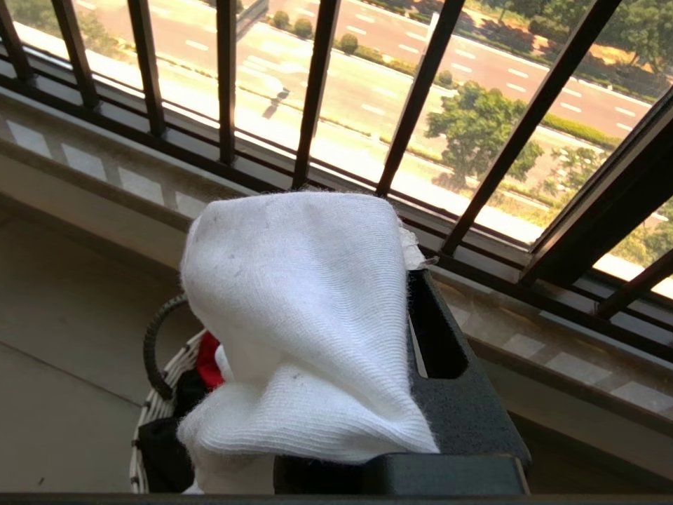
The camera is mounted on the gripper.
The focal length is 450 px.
**When you look at this picture and think about how far things are from the camera, which would you say is nearer, point (635, 111) or point (671, 414)?
A: point (671, 414) B: point (635, 111)**
B: point (635, 111)

**I need to know which of point (74, 455) and point (12, 274) is farther from the camera.
A: point (74, 455) B: point (12, 274)**
B: point (12, 274)

**depth from camera for point (249, 114)
A: 96.7 centimetres B: 67.7 centimetres**
B: 67.7 centimetres

**Estimate depth: point (48, 92).
A: 71.9 centimetres B: 145.6 centimetres**
A: 71.9 centimetres

**Please report the distance between the lens and point (610, 415).
A: 170.8 centimetres B: 73.9 centimetres C: 112.3 centimetres**
B: 73.9 centimetres

**What's the length of the vector from point (12, 274) to point (610, 415)?
A: 58.0 centimetres B: 111.4 centimetres**
B: 111.4 centimetres

